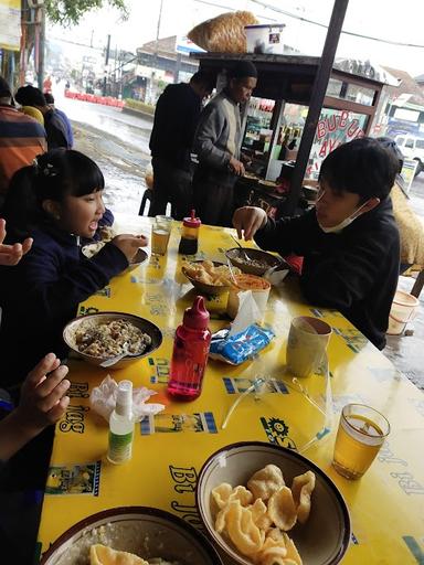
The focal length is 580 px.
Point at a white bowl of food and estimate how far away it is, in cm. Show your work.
Location: (112, 338)
Opposite edges: (63, 336), (161, 339)
Apparent size = sqrt((161 - 63)^2 + (339 - 336)^2) = 98 px
Actual size: about 18.3 cm
Distance = focal length * actual size / apparent size = 580 * 18.3 / 98 = 108.3 cm
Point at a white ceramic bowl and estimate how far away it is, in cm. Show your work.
Location: (108, 318)
Opposite edges: (63, 334), (161, 337)
Apparent size = sqrt((161 - 63)^2 + (337 - 334)^2) = 98 px
Actual size: about 19.0 cm
Distance = focal length * actual size / apparent size = 580 * 19.0 / 98 = 112.4 cm
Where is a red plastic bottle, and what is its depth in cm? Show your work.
Location: (190, 353)
Opposite edges: (181, 400), (200, 296)
Apparent size = sqrt((200 - 181)^2 + (400 - 296)^2) = 106 px
Actual size: about 17.5 cm
Distance = focal length * actual size / apparent size = 580 * 17.5 / 106 = 95.8 cm
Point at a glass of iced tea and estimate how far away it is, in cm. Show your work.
Location: (358, 439)
Opposite edges: (347, 478), (369, 406)
Apparent size = sqrt((369 - 347)^2 + (478 - 406)^2) = 75 px
Actual size: about 11.5 cm
Distance = focal length * actual size / apparent size = 580 * 11.5 / 75 = 88.9 cm
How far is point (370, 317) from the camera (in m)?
1.539
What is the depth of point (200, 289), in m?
1.369
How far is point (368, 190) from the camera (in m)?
1.399
